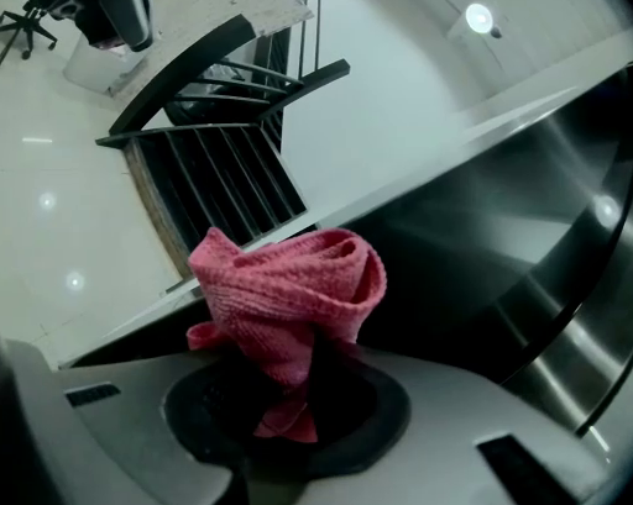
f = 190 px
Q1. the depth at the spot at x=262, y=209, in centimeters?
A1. The camera is 166.3 cm from the spot at x=262, y=209.

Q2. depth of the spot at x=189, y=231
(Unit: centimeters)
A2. Its depth is about 117.0 cm.

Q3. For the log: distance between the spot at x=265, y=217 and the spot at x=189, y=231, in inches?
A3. It's about 27.7 in.

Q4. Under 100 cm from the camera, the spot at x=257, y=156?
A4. no

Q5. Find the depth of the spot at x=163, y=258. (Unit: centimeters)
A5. Close to 105.8 cm.

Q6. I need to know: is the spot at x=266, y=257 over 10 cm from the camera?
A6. no

